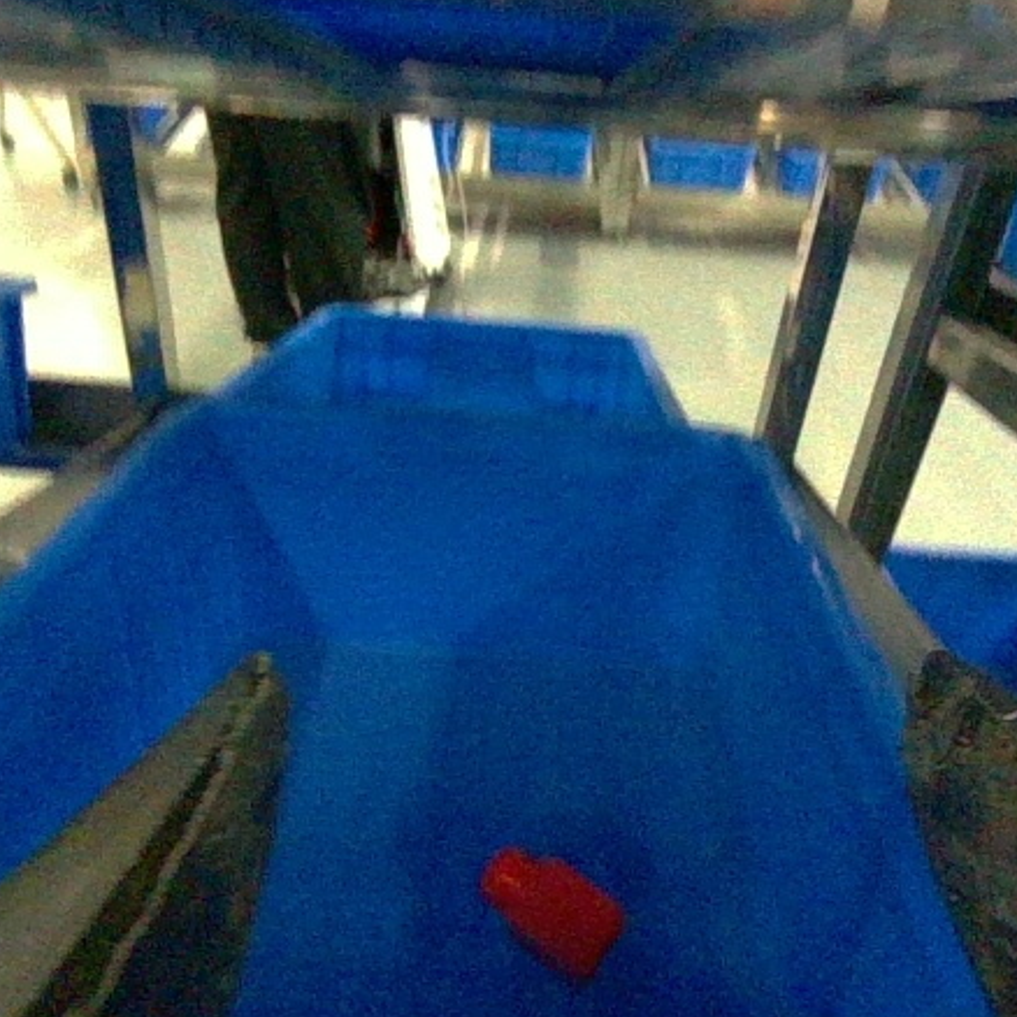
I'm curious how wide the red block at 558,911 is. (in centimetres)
3.8
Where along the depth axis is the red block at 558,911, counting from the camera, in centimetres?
40.7
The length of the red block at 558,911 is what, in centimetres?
6.4
